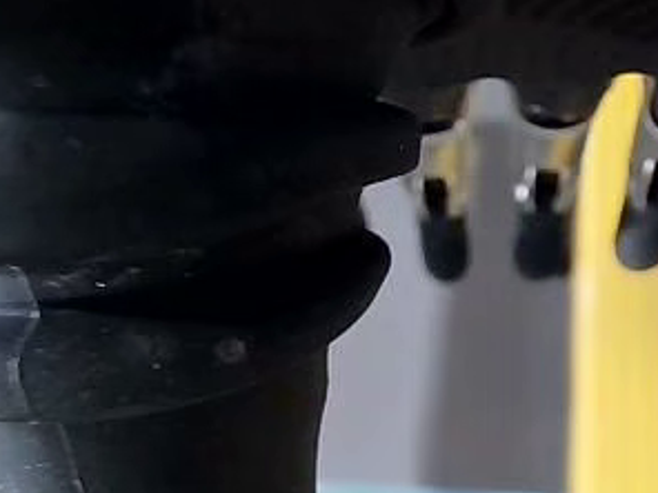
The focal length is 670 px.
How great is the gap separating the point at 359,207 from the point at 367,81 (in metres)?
0.015

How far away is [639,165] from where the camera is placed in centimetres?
15.6

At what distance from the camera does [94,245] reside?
0.190 feet

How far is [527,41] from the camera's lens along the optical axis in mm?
94

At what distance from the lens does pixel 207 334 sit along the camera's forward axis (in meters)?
0.064

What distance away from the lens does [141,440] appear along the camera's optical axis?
71 mm

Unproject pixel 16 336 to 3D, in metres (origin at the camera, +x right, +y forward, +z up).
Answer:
(-0.026, 0.063, -0.008)

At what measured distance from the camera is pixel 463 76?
0.106m

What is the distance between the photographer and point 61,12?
0.054 meters

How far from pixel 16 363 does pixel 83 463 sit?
0.62 inches

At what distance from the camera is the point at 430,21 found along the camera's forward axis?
0.255ft

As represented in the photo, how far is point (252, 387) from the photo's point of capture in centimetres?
7.2

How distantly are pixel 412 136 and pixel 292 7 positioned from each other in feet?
0.070

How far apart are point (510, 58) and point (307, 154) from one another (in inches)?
1.90

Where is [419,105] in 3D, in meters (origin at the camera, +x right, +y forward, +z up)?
(0.017, 0.124, 0.025)

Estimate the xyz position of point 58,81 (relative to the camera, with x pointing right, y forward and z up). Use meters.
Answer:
(-0.019, 0.056, 0.011)
